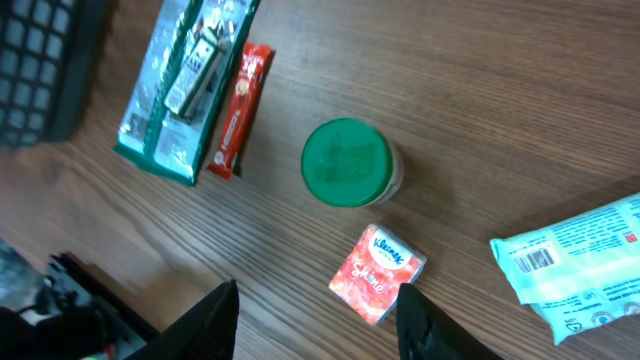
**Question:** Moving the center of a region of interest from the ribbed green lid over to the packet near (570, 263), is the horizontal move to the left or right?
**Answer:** right

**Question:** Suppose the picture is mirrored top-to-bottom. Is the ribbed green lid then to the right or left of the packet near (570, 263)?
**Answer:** left

